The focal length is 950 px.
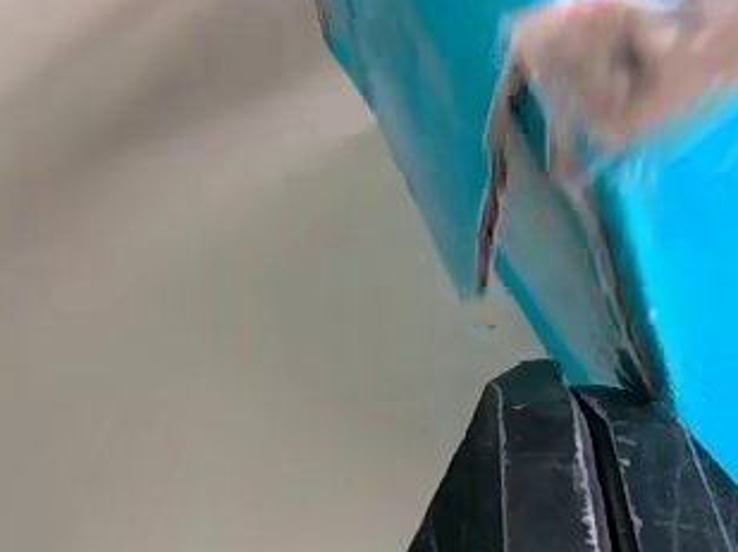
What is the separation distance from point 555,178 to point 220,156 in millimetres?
155

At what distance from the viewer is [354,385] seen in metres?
0.160

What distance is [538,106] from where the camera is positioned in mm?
72

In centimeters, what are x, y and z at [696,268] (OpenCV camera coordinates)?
(2.7, -0.1, 7.7)

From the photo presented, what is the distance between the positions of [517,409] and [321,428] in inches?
3.10

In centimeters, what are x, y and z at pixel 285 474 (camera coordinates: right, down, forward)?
(-1.3, 3.2, 15.5)

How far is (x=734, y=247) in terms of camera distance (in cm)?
7.8

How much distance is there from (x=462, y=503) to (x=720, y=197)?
33mm

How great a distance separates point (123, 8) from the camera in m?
0.279

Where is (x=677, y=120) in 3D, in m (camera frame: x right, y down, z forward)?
(0.024, -0.012, 0.071)

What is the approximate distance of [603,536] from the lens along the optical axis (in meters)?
0.065

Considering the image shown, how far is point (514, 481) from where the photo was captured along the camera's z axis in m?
0.071

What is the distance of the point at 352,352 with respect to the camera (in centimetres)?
16.5

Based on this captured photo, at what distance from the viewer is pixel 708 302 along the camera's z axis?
0.261ft

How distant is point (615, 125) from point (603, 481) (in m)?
0.028

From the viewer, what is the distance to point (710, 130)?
0.238 feet
